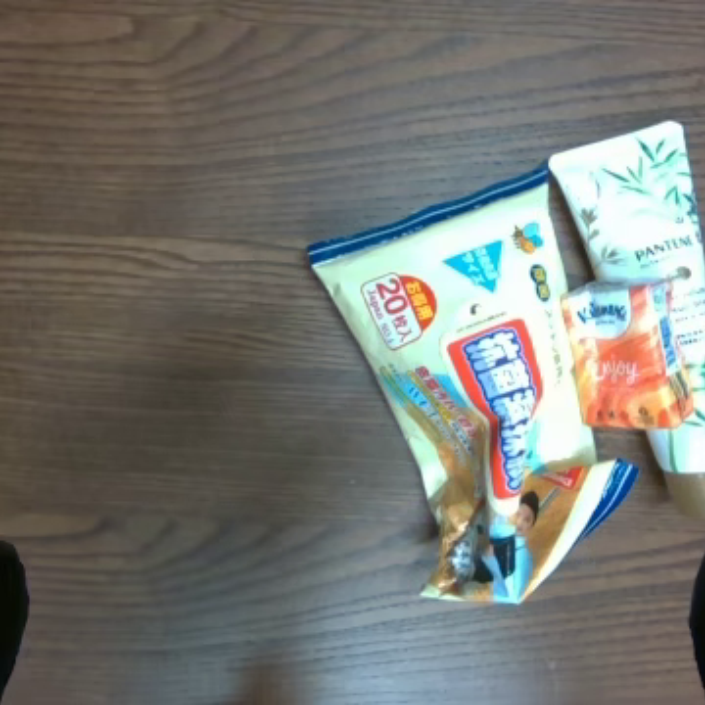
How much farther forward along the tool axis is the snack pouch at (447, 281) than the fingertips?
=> 23.7 cm
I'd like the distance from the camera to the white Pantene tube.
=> 34.4 cm
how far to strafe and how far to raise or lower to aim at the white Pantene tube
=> 15.1 cm to the right and 0.7 cm up
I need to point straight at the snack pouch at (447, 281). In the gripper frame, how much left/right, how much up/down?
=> 5.2 cm to the right and 3.7 cm down
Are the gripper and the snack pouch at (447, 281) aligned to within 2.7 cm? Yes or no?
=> no
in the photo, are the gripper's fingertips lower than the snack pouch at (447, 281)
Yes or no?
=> yes
